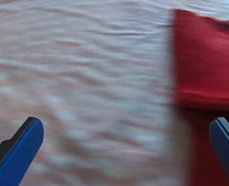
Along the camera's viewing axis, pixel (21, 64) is 17.6 cm out.
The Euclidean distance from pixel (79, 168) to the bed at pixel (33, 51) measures 12.4 cm.
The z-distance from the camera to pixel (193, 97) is 16.0 cm.
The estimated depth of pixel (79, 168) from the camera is 13.3 cm.
